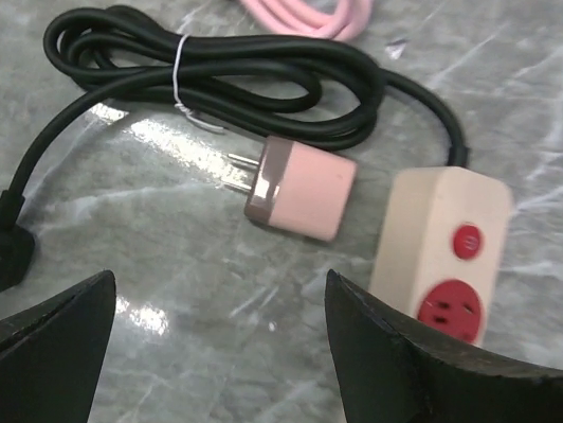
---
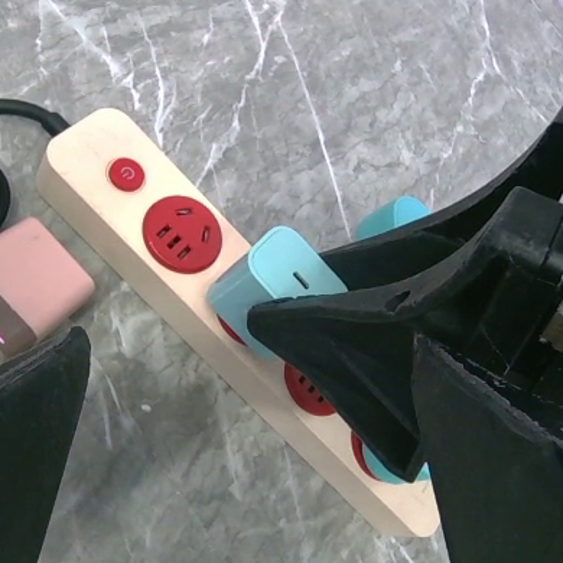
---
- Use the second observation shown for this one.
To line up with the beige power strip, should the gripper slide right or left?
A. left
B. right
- A
